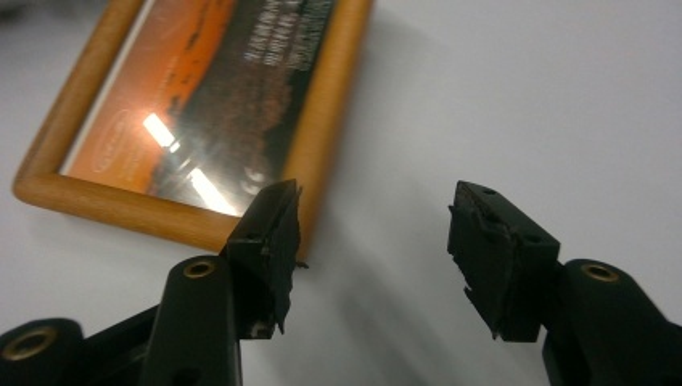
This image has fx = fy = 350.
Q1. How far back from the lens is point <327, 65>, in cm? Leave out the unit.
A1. 14.4

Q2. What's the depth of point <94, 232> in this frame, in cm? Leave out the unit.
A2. 15.0

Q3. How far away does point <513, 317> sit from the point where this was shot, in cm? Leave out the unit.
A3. 7.3

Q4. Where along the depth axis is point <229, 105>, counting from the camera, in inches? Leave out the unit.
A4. 5.7

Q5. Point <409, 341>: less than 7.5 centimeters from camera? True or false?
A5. false

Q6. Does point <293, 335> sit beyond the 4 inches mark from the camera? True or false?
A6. true

